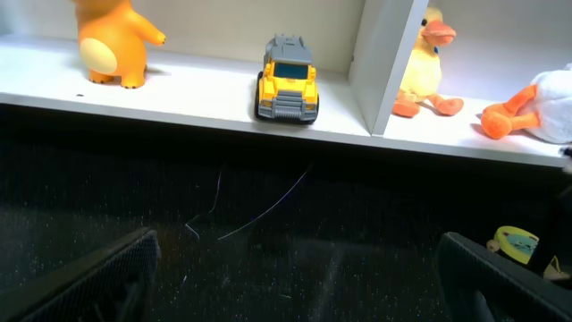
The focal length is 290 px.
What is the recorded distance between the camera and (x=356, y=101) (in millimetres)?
367

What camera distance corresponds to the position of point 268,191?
0.348 meters

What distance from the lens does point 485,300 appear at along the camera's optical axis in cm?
7.4

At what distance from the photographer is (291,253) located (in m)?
0.277

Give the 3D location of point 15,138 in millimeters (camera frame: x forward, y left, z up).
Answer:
(382, 351, 31)

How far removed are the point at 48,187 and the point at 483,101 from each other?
0.566 meters

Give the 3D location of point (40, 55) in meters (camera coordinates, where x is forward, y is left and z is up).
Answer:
(0.388, 0.323, 0.144)

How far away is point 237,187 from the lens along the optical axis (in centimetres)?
34.9

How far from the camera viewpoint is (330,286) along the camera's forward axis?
252 mm

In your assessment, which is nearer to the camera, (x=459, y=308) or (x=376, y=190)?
(x=459, y=308)

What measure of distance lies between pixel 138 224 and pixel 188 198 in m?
0.059

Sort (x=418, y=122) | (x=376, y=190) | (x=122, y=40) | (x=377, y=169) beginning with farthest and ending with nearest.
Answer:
(x=377, y=169) → (x=376, y=190) → (x=418, y=122) → (x=122, y=40)

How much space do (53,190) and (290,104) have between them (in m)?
0.272

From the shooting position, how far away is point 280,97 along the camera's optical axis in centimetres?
26.4

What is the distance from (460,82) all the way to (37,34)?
0.643 metres

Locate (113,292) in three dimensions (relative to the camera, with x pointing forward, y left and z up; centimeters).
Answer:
(7.7, 4.4, -3.5)

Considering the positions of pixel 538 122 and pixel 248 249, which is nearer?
pixel 248 249

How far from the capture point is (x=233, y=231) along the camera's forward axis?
0.958 feet

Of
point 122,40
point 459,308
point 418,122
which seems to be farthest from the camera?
point 418,122

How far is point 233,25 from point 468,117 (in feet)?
1.124

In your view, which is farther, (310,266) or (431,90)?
(431,90)

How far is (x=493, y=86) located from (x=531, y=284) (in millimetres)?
444

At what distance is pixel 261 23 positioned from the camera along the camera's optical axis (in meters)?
0.419
